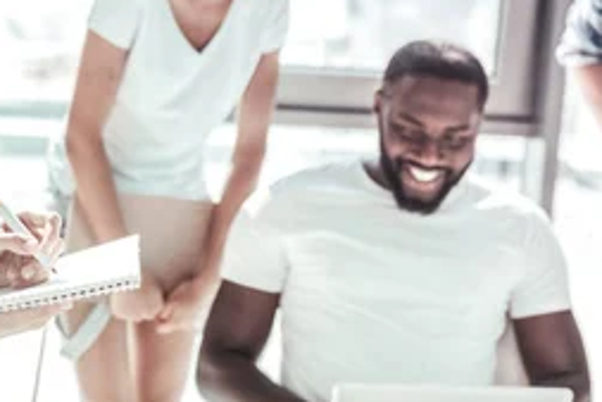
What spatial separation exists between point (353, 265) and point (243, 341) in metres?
0.21

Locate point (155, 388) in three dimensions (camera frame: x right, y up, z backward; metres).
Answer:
(-0.26, -0.33, -2.66)

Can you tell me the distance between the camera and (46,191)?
8.58 feet

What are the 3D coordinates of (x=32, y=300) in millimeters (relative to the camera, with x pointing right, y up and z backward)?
(-270, -100, -1498)

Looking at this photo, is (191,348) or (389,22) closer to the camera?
(191,348)

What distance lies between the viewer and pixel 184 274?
103 inches

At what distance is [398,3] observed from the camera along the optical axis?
348cm

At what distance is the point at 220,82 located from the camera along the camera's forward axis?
2584 millimetres

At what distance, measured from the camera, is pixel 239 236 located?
2352 millimetres

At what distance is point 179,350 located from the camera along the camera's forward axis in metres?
2.66

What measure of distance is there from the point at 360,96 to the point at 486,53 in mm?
325

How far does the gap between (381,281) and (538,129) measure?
1.26 metres

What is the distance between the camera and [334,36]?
3466 mm

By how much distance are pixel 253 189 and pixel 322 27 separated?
88cm

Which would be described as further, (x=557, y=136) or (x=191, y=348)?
(x=557, y=136)

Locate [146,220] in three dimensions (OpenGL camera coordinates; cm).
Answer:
(-27, -3, -257)

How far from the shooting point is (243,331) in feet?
7.59

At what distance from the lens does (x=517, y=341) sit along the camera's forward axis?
2.39 m

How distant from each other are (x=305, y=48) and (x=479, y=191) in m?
1.12

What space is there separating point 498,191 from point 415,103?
0.76 ft

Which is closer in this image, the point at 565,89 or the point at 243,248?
the point at 243,248
